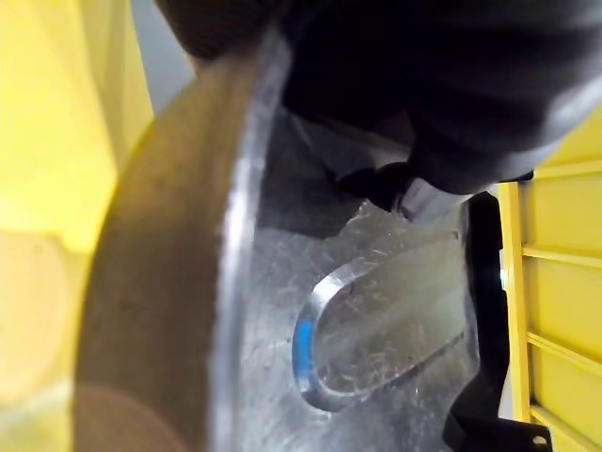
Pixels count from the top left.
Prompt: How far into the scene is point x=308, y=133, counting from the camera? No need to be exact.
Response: around 0.08 m

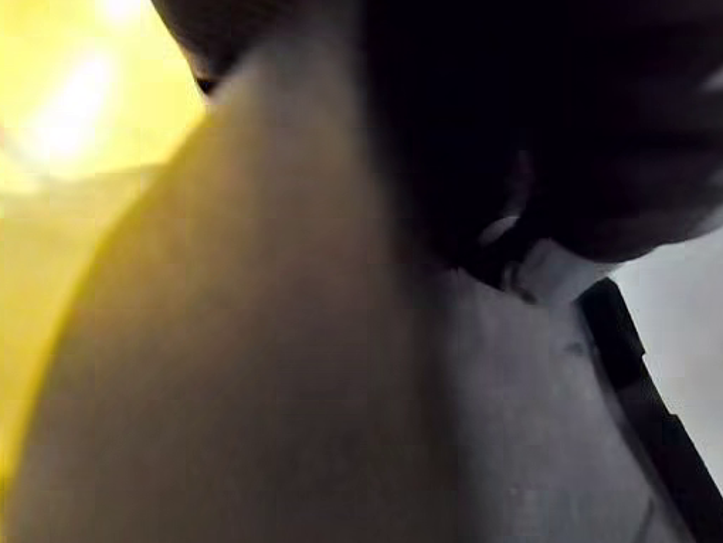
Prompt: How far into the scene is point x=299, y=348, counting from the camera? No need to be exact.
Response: around 0.06 m

